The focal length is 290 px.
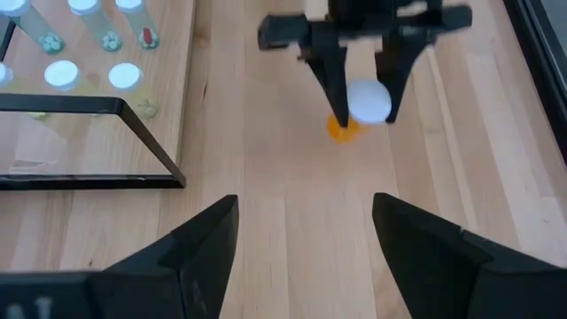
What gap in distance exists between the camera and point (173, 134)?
1.004ft

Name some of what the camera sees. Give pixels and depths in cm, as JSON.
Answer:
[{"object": "orange bottle", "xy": [367, 103], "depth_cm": 26.3}]

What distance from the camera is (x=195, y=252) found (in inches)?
2.47

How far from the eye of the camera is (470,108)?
40.4 centimetres

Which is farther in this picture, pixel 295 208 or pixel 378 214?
pixel 295 208

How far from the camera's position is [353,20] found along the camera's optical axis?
0.234 m

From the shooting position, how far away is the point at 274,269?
12.32 inches

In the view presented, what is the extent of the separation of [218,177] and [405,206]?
27.5 cm

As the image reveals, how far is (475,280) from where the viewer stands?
0.061m

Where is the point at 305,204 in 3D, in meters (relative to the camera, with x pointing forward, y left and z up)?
(0.340, -0.026, -0.054)

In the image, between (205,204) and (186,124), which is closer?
(205,204)

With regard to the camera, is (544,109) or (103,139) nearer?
(103,139)

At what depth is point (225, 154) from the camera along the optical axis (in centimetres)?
35.2

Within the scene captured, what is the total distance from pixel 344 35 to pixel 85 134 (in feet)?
0.901

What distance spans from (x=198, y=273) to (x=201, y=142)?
0.997 ft

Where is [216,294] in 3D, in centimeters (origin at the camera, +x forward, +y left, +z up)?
(7.8, 1.8, -3.7)

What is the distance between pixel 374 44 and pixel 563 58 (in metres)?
0.275

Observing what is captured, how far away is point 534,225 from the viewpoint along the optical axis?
1.160ft
